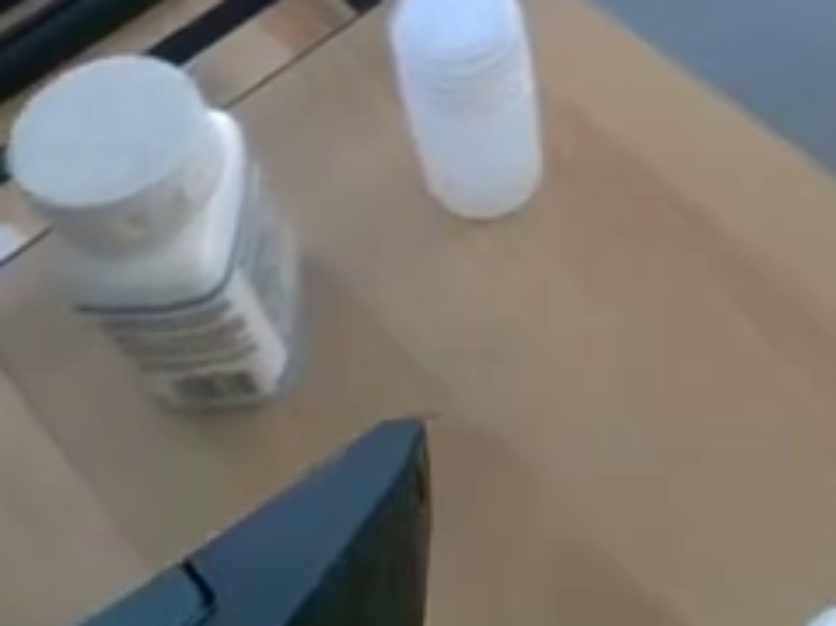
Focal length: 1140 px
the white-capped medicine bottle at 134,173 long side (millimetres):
89
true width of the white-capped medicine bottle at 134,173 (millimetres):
47
